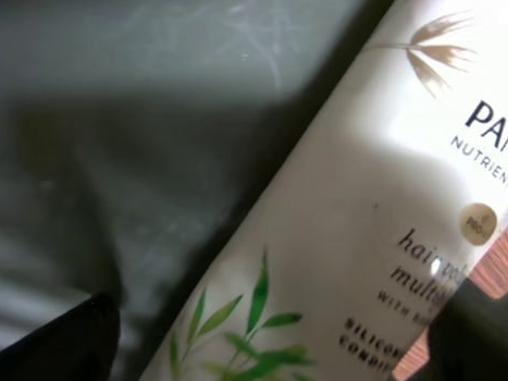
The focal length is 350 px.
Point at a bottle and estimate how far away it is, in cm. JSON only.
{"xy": [469, 98], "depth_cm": 6.7}
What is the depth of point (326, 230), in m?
0.074
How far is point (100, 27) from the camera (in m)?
0.073
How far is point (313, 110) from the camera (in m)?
0.094
